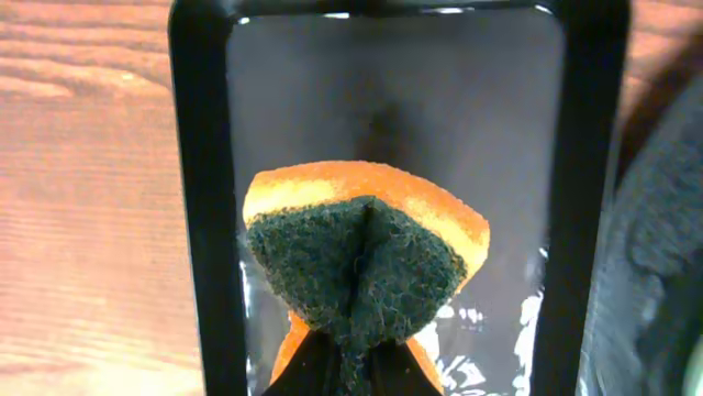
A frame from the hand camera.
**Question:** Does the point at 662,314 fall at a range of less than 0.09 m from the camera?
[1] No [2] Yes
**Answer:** [1]

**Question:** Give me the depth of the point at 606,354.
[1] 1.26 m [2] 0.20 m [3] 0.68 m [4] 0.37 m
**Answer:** [2]

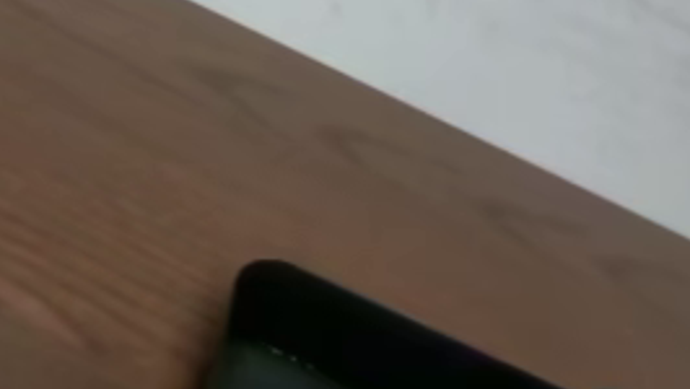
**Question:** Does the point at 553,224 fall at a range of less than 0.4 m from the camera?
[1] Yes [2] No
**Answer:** [2]

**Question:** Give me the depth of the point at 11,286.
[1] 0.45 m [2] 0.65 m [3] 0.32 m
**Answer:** [3]

